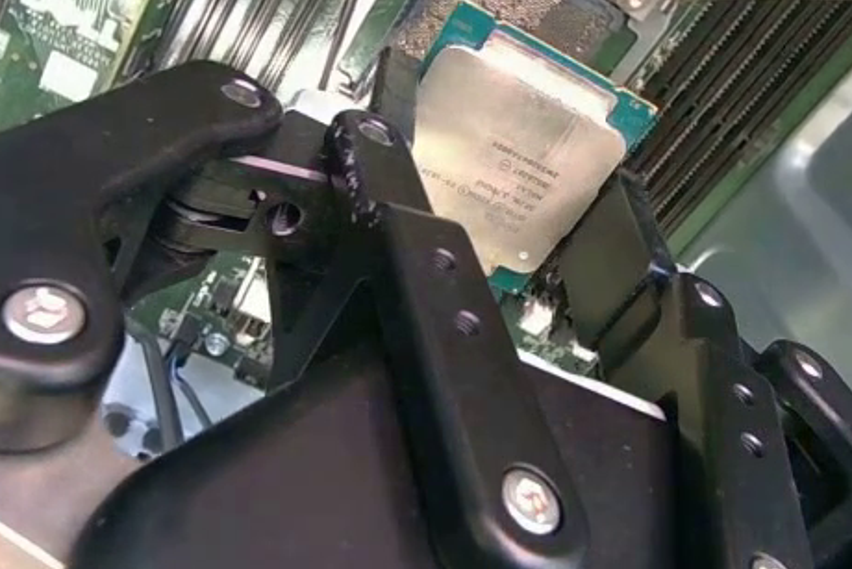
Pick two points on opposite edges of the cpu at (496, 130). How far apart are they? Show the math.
Actual size ≈ 4.4 cm
Edges: (421, 70), (588, 205)
Size in the image = sqrt((588 - 421)^2 + (205 - 70)^2) = 215 px
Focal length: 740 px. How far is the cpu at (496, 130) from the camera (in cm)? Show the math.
Depth = focal length * actual size / size in the image = 740 * 4.4 / 215 = 15.1 cm
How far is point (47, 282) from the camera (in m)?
0.062
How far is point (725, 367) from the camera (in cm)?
9.8
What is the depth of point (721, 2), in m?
0.199
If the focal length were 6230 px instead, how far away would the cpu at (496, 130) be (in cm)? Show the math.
Depth = focal length * actual size / size in the image = 6230 * 4.4 / 215 = 127.5 cm
